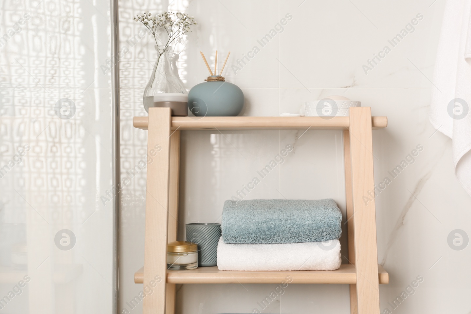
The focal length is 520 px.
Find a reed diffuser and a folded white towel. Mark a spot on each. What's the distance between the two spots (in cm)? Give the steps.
Reed diffuser: at (216, 94), depth ≈ 122.8 cm
Folded white towel: at (280, 256), depth ≈ 116.4 cm
Difference across the image ≈ 39.9 cm
Depth difference = 122.8 − 116.4 = 6.4 cm
Total distance = √(difference across the image² + depth difference²) = √(39.9² + 6.4²) = 40.4 cm
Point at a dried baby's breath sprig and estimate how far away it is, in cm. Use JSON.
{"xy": [167, 24], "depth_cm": 133.3}
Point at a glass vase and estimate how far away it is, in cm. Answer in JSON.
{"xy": [163, 76], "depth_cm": 126.8}
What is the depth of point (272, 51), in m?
1.35
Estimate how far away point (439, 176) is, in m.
1.36
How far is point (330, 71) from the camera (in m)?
1.36
